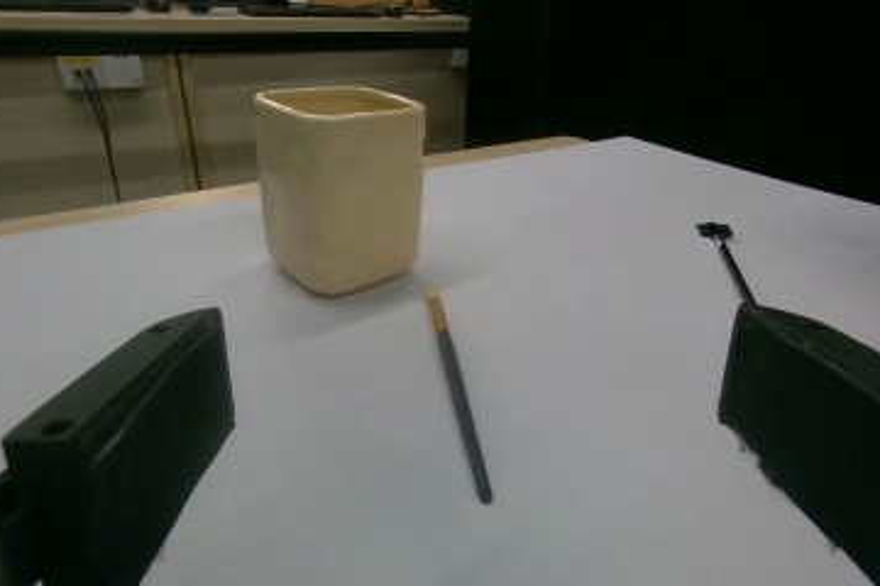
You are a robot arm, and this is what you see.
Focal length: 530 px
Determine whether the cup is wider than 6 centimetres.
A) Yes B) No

A)

